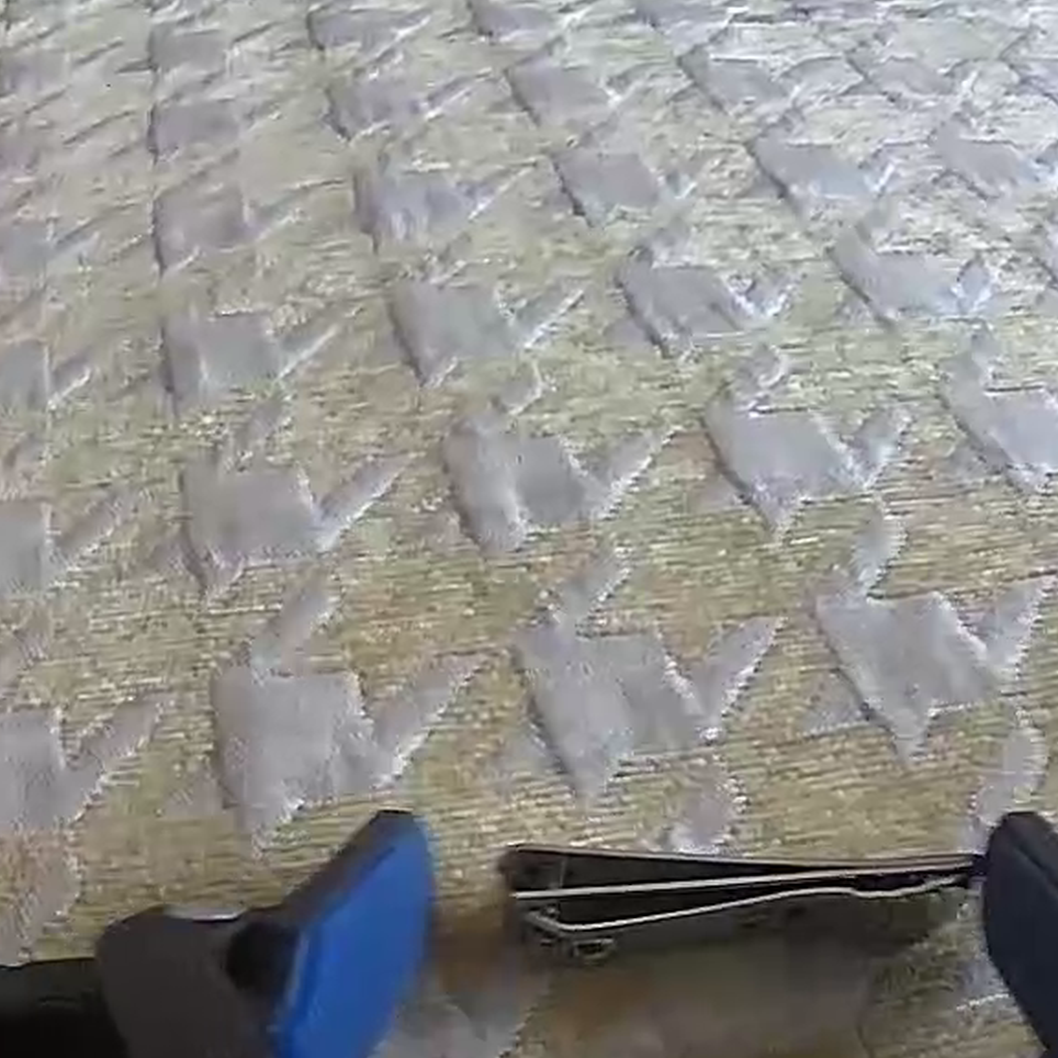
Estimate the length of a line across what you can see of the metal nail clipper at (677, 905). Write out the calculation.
Real span ≈ 5.1 cm
Edge pixels: (505, 903), (920, 910)
Span in the image = √((920 − 505)² + (910 − 903)²) = 415 px
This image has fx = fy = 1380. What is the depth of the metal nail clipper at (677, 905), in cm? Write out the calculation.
Depth = focal length × real span / span in the image = 1380 × 5.1 / 415 = 17.0 cm
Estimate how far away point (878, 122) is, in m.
0.317
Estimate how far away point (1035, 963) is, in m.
0.119
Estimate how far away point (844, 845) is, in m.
0.174
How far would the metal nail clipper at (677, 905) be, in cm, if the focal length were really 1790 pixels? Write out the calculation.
Depth = focal length × real span / span in the image = 1790 × 5.1 / 415 = 22.0 cm
